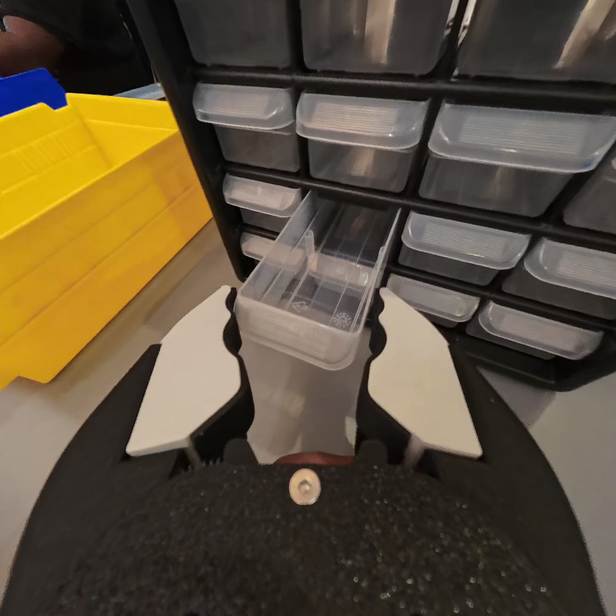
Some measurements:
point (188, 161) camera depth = 25.6 centimetres
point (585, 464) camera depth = 15.4 centimetres
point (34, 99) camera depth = 56.4 centimetres
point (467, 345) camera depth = 18.4 centimetres
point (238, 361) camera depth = 8.2 centimetres
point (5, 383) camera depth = 17.2 centimetres
